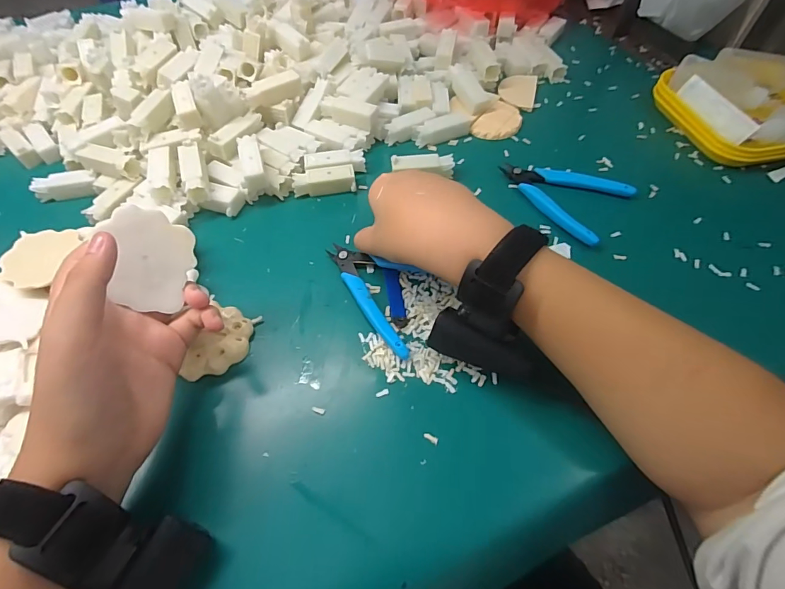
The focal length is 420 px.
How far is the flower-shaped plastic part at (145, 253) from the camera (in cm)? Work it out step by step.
Endpoints: (145, 209), (145, 313)
Actual span ≈ 6.7 cm
Apparent span = 313 − 209 = 104 px
Distance from the camera = focal length × actual span / apparent span = 420 × 6.7 / 104 = 27.1 cm
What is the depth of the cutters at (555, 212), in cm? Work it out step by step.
Endpoints: (500, 168), (599, 240)
Actual span ≈ 11.8 cm
Apparent span = √((599 − 500)² + (240 − 168)²) = 122 px
Distance from the camera = focal length × actual span / apparent span = 420 × 11.8 / 122 = 40.6 cm
